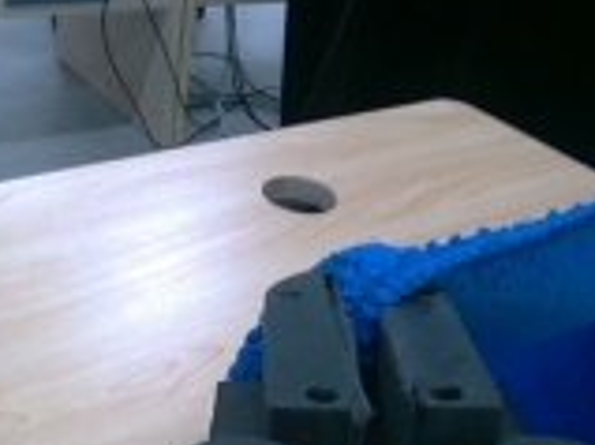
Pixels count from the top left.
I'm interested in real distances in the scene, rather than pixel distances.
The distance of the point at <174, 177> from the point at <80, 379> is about 0.20m.
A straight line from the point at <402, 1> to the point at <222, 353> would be 1.37m long.
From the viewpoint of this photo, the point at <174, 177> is 0.52m away.
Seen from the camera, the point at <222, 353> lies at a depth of 0.38m.
